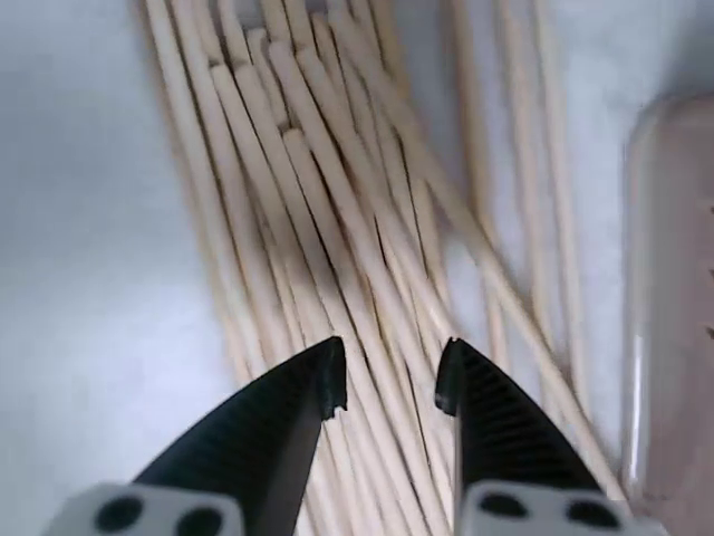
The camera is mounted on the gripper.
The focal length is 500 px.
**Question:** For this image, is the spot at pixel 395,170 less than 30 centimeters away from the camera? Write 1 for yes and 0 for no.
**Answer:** 1

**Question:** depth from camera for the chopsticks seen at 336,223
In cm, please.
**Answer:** It's 15.3 centimeters away.

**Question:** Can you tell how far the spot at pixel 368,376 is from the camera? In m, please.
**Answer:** 0.170 meters.

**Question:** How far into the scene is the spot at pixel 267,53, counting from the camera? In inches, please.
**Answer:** The depth is 5.4 inches.

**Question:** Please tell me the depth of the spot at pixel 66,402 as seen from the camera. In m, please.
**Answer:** I'd say 0.159 meters.

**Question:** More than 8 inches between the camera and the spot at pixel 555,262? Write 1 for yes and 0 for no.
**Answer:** 0

